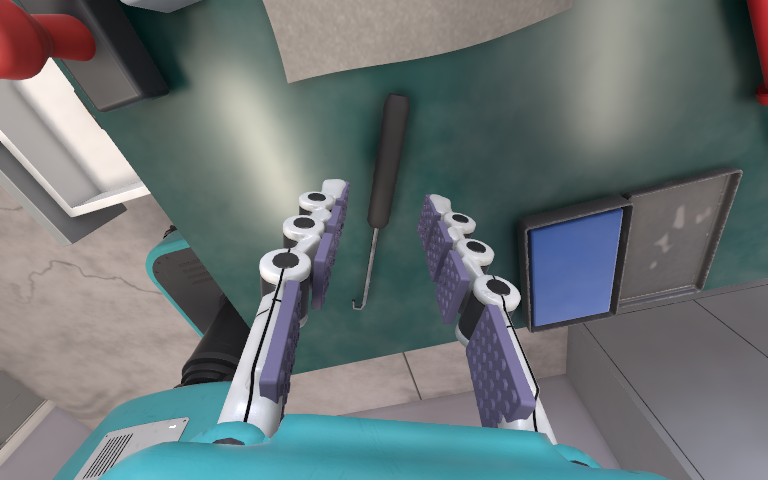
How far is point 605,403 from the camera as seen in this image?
119.3 cm

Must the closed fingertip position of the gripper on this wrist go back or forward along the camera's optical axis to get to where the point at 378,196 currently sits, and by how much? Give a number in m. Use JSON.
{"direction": "forward", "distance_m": 0.049}

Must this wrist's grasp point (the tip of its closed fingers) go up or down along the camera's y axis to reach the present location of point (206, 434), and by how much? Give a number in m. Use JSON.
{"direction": "down", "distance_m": 0.040}

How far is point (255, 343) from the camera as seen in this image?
73 mm

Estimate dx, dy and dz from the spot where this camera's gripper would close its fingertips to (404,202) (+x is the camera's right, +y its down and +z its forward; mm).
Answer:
(14, -18, 66)

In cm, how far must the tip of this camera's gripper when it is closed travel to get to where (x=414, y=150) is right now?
7.1

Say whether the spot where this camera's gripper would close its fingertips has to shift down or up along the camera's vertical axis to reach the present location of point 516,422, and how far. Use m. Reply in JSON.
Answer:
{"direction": "down", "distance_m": 0.049}

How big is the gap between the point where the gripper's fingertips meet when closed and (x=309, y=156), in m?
0.083

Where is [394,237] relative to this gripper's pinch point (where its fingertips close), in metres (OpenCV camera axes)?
(0.007, 0.006, 0.081)

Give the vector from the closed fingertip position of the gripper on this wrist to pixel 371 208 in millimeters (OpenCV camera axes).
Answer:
(-9, -13, 55)

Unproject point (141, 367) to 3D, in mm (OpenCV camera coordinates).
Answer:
(-1162, 611, 1462)

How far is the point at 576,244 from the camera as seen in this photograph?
221 millimetres

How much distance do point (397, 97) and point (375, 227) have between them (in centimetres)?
8.3

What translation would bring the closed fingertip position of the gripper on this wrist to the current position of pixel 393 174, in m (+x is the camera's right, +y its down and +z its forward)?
(0.005, -0.033, 0.042)

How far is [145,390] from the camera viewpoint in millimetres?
1555

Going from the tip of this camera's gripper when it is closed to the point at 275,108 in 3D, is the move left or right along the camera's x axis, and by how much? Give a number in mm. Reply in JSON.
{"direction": "left", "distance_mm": 66}

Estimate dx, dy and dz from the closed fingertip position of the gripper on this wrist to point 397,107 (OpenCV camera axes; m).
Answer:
(0.007, -0.066, 0.021)

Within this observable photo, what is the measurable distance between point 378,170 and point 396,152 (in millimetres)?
16

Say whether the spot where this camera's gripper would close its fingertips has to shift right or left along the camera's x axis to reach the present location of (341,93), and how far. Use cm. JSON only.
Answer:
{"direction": "left", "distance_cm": 2.6}
